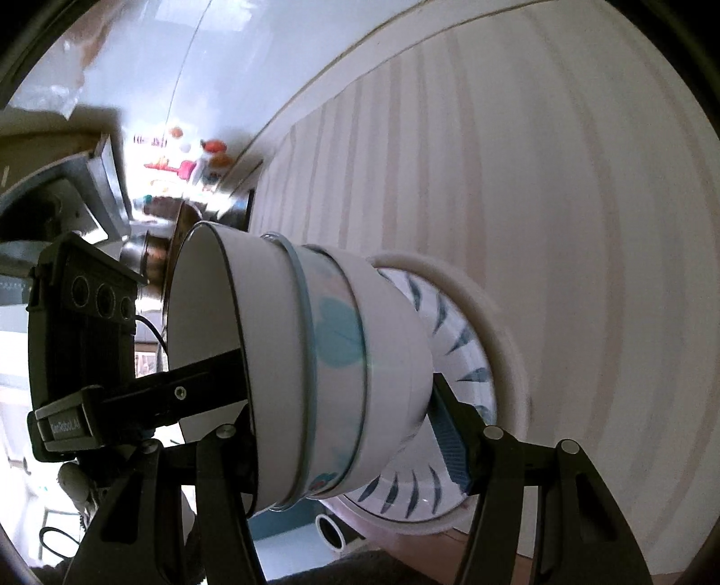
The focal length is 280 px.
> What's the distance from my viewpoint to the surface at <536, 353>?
That's 13.0 cm.
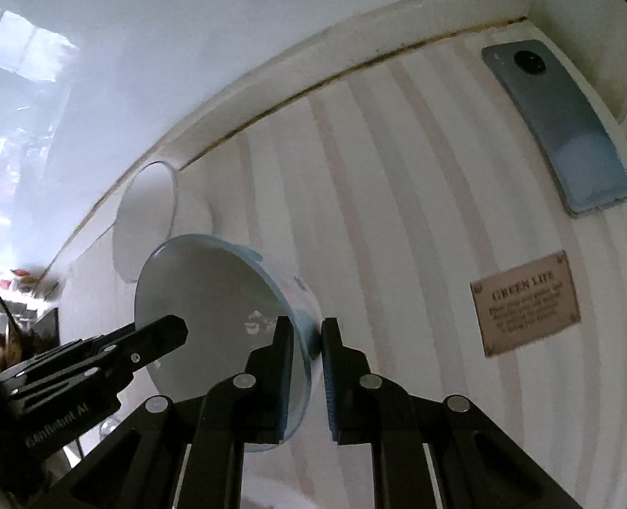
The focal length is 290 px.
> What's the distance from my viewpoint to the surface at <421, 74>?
That's 18.1 cm.
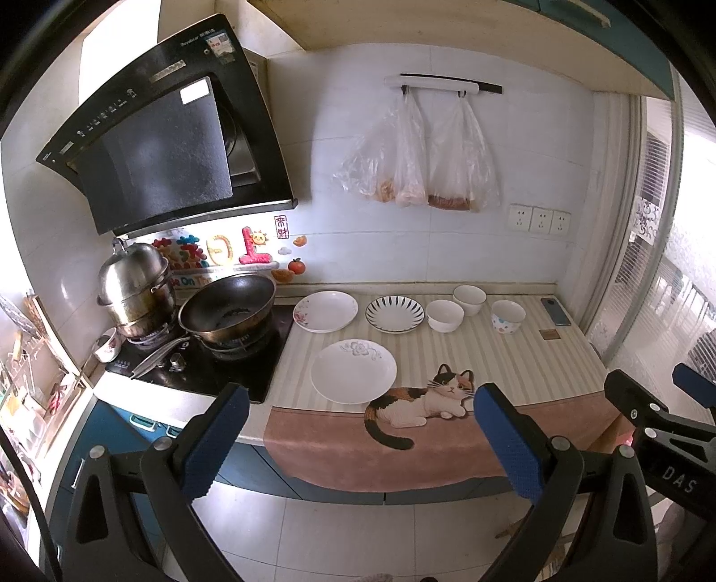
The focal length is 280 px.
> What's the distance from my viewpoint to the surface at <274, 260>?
That's 92.0 cm.
